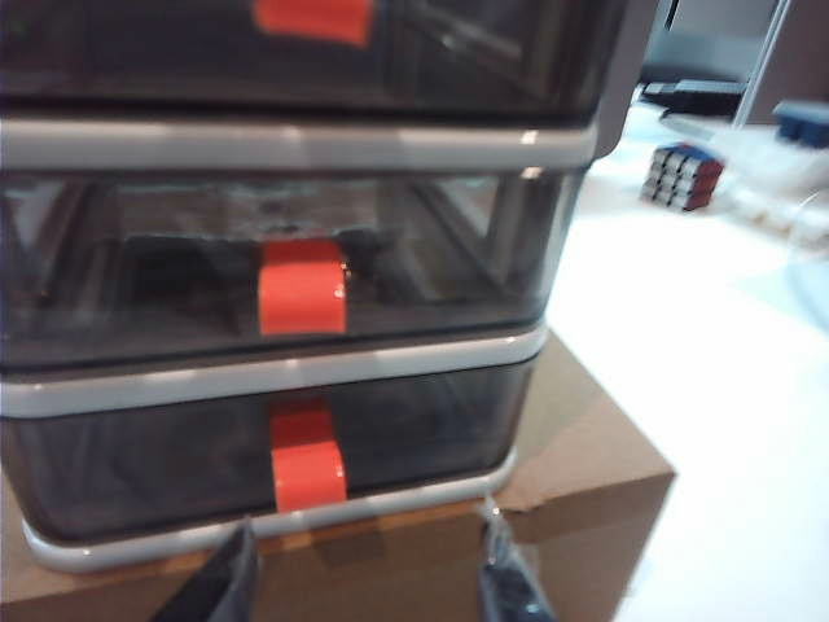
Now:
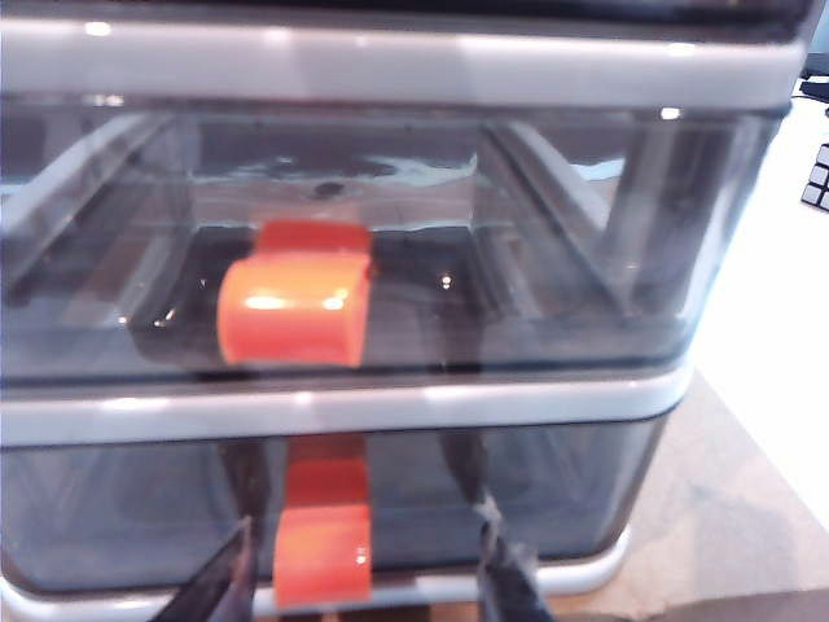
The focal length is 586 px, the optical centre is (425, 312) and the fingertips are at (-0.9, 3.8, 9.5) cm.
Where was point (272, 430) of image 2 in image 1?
[272, 387]
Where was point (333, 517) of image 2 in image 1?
[312, 451]
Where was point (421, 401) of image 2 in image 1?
[374, 360]
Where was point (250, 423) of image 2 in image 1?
[256, 383]
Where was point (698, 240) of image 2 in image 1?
[545, 245]
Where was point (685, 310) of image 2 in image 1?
[541, 288]
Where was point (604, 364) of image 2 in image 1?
[491, 327]
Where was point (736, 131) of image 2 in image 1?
[563, 179]
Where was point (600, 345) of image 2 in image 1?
[488, 314]
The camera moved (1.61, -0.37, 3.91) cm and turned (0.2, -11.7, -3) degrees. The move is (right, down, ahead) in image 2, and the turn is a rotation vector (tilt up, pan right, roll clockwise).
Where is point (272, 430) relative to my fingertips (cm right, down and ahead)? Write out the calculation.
Same point in image 1: (272, 387)
Lens distortion: small
With the camera's turn undone = (272, 387) rotated by (-0.2, 11.7, 3) degrees = (391, 382)
Parallax in x = 391 - 272 = 119 px
Pixels from centre = 391 - 425 = -34 px
Depth = (focal length * move right - pixels from centre * move ahead) / parallax = (586 * 1.61 - (-34) * 3.91) / 119 = (943.46 - (-132.94)) / 119 = 1076.4 / 119 = 9.0 cm
Right of the camera = (x - centre x) * depth / focal length = (272 - 425) * 9.0 / 586 = -2.3 cm
Down from the camera = (y - centre y) * depth / focal length = (430 - 312) * 9.0 / 586 = 1.8 cm
From the fingertips = (right, down, depth) - fingertips = (-2.3, 1.8, 9.0) - (-0.9, 3.8, 9.5) = (-1.4, -2.0, -0.5) cm
Between the fingers? no
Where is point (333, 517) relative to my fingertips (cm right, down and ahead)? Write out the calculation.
Same point in image 1: (312, 451)
Lens distortion: small
With the camera's turn undone = (312, 451) rotated by (-0.2, 11.7, 3) degrees = (426, 448)
Parallax in x = 426 - 333 = 93 px
Pixels from centre = 426 - 425 = 1 px
Depth = (focal length * move right - pixels from centre * move ahead) / parallax = (586 * 1.61 - 1 * 3.91) / 93 = (943.46 - 3.91) / 93 = 939.55 / 93 = 10.1 cm
Right of the camera = (x - centre x) * depth / focal length = (333 - 425) * 10.1 / 586 = -1.6 cm
Down from the camera = (y - centre y) * depth / focal length = (517 - 312) * 10.1 / 586 = 3.5 cm
From the fingertips = (right, down, depth) - fingertips = (-1.6, 3.5, 10.1) - (-0.9, 3.8, 9.5) = (-0.7, -0.3, 0.6) cm
Between the fingers? maybe
